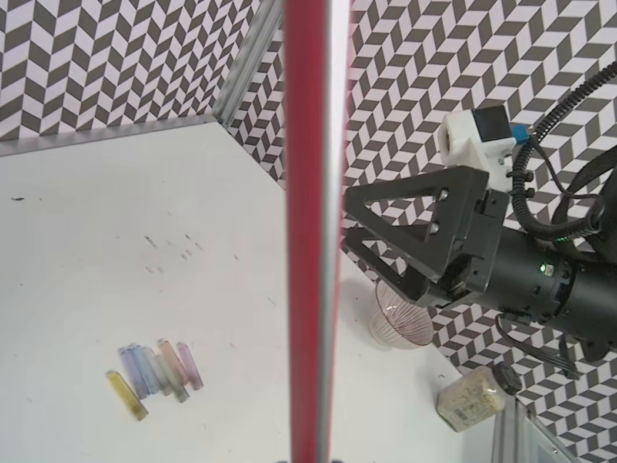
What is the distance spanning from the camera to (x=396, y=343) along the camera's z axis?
571mm

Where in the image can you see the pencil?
(306, 183)

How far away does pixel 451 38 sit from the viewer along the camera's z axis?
2.027 ft

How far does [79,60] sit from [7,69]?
0.084 m

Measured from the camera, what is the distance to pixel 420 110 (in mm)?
670

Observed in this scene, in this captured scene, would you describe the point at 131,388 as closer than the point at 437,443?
Yes

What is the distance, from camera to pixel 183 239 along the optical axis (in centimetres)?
52.2

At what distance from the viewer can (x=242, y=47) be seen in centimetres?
73.7

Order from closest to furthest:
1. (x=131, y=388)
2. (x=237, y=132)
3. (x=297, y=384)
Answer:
(x=297, y=384) < (x=131, y=388) < (x=237, y=132)

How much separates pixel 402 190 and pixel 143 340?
0.297 meters

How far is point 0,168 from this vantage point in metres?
0.428

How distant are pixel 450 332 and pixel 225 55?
63.7 cm

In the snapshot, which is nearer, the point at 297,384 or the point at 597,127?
the point at 297,384

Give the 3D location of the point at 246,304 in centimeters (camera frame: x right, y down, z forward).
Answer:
(-8.0, 9.2, 51.1)

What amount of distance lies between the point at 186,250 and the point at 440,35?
18.89 inches

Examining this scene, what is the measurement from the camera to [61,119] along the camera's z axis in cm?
50.5

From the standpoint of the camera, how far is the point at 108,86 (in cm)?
53.7

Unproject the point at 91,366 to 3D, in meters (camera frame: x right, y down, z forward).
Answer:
(-0.200, 0.118, 0.347)
